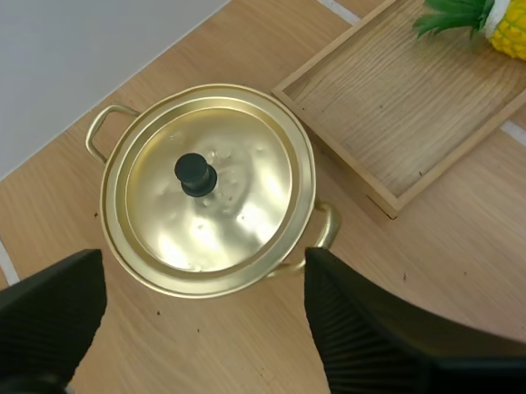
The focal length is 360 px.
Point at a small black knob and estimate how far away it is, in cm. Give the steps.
Location: (195, 174)
Opposite edges: (186, 154), (206, 194)
Apparent span = √((206 − 186)² + (194 − 154)²) = 45 px
True span ≈ 3.3 cm
Depth = focal length × true span / apparent span = 360 × 3.3 / 45 = 26.4 cm
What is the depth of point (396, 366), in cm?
6.1
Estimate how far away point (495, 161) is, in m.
0.298
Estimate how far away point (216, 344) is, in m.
0.292
